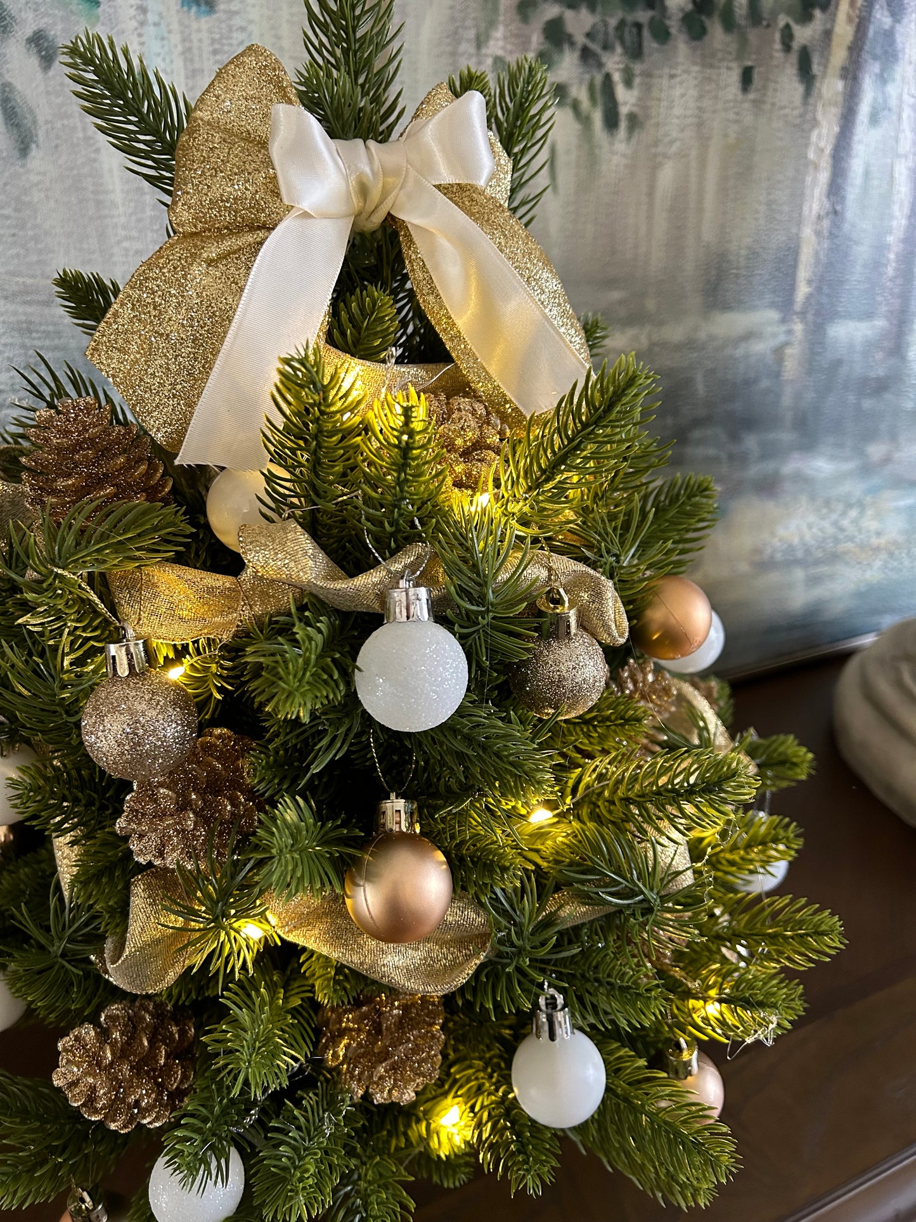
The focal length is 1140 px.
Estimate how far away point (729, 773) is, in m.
0.345
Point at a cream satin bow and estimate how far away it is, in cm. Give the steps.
Location: (321, 250)
Edges: (179, 455), (490, 176)
Size in the image = √((490 - 179)² + (455 - 176)²) = 418 px
True size ≈ 12.3 cm
Distance = focal length · true size / size in the image = 1140 · 12.3 / 418 = 33.5 cm
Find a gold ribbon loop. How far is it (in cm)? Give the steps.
Location: (390, 958)
Edges: (277, 924), (482, 958)
Size in the image = √((482 - 277)² + (958 - 924)²) = 208 px
True size ≈ 6.3 cm
Distance = focal length · true size / size in the image = 1140 · 6.3 / 208 = 34.5 cm
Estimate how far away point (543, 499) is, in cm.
33.3
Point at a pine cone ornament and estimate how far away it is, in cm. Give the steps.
Location: (88, 460)
Edges: (30, 450), (167, 475)
Size in the image = √((167 - 30)² + (475 - 450)²) = 139 px
True size ≈ 4.0 cm
Distance = focal length · true size / size in the image = 1140 · 4.0 / 139 = 32.8 cm
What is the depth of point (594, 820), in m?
0.366
